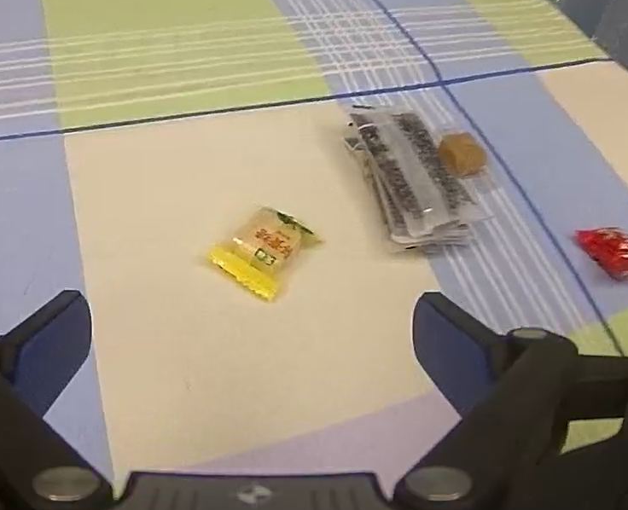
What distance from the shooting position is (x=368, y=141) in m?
0.299

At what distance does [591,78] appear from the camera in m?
0.408

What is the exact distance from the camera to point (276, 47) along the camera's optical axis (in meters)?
0.361

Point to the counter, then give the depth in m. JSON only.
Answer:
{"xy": [134, 8], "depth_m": 0.365}

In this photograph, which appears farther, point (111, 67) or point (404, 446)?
point (111, 67)

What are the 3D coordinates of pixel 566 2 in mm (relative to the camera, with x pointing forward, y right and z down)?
(834, 381, -354)

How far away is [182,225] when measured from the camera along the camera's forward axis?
0.894ft

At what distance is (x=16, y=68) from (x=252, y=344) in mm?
205

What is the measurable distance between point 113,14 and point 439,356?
31.9cm

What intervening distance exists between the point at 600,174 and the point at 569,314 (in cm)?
10.9

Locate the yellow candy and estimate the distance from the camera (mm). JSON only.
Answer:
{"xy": [266, 249], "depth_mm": 261}

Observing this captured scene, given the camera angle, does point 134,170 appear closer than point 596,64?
Yes

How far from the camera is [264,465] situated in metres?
0.216

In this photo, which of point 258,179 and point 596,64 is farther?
point 596,64

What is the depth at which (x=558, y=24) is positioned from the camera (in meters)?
0.443

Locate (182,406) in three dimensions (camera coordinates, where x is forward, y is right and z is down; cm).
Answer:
(22.4, -4.6, 5.6)

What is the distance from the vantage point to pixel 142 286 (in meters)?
0.251

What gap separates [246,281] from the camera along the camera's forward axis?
0.847 ft

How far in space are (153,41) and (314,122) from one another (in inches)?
4.32
